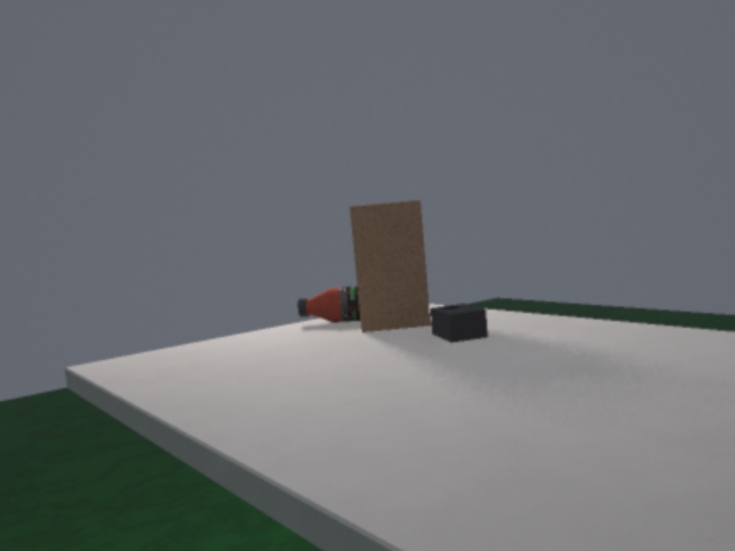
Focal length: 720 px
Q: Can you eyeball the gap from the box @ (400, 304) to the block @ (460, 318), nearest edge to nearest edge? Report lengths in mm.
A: 62 mm
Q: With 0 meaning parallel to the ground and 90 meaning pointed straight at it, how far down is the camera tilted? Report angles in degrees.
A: 6°
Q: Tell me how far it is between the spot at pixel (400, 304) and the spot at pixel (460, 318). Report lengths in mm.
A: 148 mm
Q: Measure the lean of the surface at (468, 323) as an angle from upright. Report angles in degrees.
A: 0°
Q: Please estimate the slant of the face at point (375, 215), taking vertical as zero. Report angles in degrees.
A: 0°
